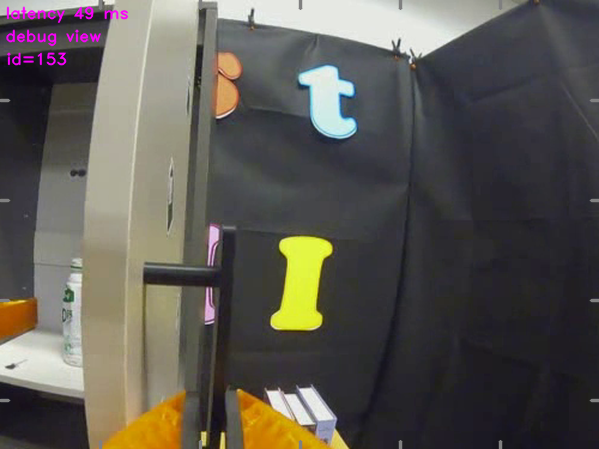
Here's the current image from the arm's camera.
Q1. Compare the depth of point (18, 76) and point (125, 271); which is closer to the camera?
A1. point (125, 271)

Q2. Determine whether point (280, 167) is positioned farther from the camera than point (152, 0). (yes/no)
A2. yes

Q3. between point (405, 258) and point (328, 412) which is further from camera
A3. point (405, 258)

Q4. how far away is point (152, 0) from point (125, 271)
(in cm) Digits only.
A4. 10.5

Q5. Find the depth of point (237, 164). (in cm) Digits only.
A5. 89.8

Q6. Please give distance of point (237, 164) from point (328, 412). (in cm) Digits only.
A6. 64.7

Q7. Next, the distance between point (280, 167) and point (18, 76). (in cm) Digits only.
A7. 63.3

